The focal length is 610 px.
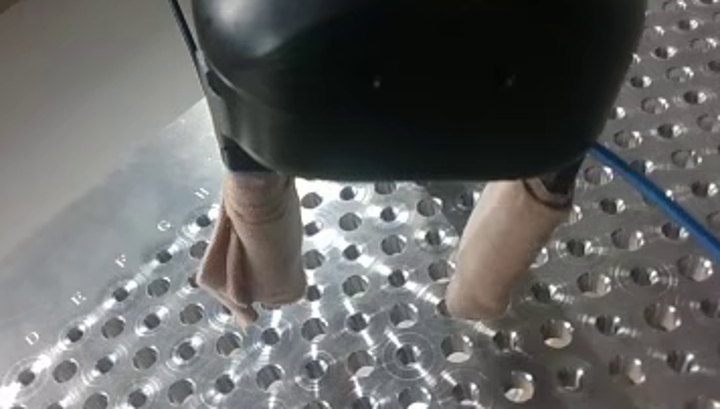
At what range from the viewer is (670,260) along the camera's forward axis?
0.598 feet

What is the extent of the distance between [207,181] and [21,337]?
88mm

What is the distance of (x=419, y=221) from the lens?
0.696 feet

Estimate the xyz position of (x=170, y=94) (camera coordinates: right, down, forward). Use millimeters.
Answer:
(-463, -269, 1516)

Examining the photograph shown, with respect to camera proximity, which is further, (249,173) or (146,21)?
(146,21)

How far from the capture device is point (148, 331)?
20.3cm

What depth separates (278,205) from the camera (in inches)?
4.86

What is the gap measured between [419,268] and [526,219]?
0.241 feet

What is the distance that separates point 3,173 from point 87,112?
0.245 meters

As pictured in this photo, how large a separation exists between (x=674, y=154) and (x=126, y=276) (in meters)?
0.195

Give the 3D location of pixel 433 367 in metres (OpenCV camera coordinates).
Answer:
(0.021, 0.047, 0.174)

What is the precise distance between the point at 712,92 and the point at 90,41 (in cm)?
186.1

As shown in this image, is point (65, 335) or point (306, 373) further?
point (65, 335)

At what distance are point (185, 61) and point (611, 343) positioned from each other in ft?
5.175

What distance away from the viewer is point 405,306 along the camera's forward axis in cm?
19.0

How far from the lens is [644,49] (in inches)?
9.79

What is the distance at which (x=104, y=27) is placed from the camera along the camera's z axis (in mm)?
1834

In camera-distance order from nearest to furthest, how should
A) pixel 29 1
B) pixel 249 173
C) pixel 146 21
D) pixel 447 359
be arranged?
1. pixel 249 173
2. pixel 447 359
3. pixel 146 21
4. pixel 29 1

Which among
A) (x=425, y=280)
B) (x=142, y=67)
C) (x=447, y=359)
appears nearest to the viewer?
(x=447, y=359)

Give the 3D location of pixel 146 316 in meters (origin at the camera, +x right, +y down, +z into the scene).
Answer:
(-0.073, 0.038, 0.208)

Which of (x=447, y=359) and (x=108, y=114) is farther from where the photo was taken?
(x=108, y=114)

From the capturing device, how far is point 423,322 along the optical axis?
18.5cm

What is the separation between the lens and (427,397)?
0.169 m
